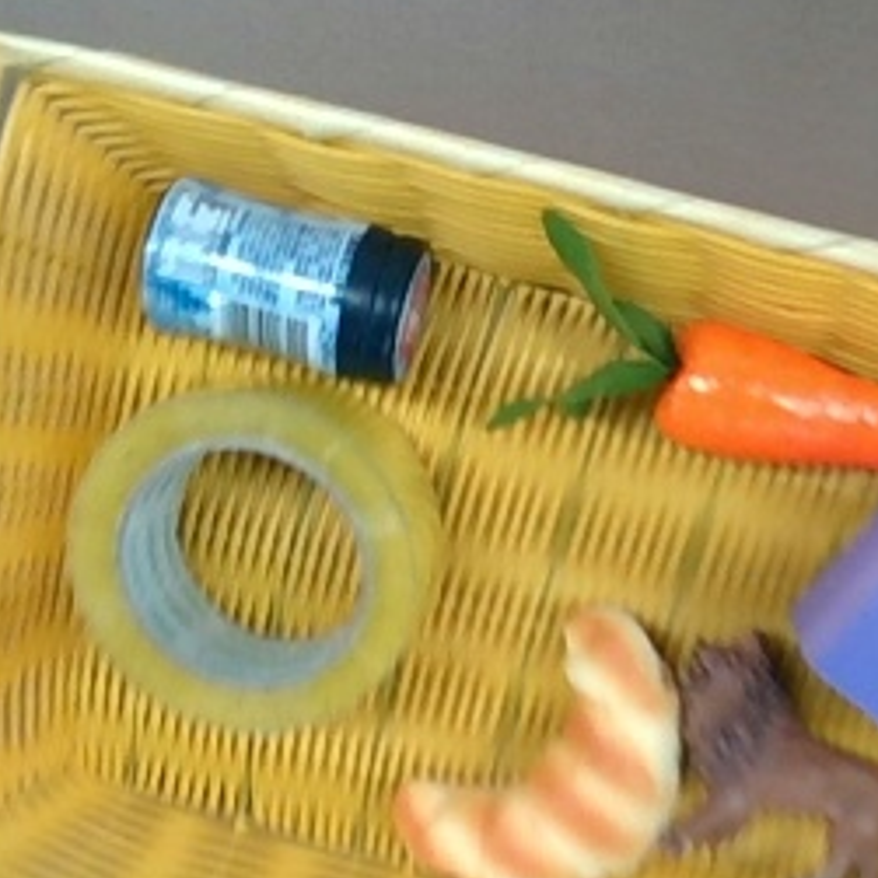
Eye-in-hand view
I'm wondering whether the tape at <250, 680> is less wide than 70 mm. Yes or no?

no

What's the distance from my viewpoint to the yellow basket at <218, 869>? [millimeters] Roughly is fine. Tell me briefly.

Roughly 456 mm from the viewpoint.

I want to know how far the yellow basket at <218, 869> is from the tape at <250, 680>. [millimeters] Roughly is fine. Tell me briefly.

It's about 67 mm.

